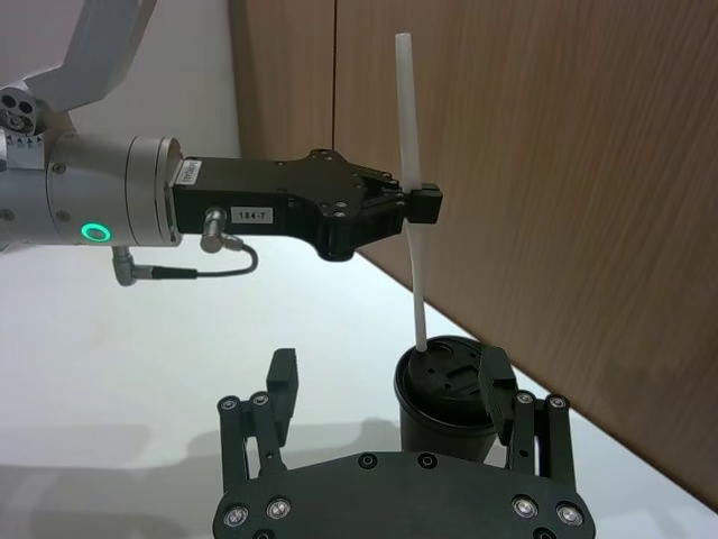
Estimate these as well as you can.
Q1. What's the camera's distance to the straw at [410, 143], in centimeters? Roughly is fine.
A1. Maybe 23cm.

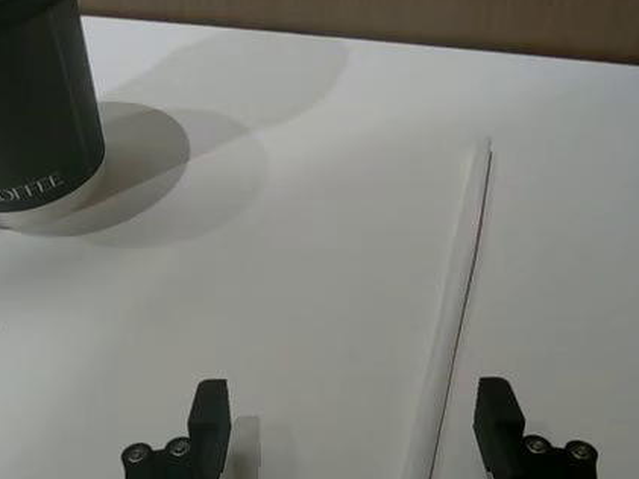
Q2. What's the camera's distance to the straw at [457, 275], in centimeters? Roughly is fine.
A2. Maybe 24cm.

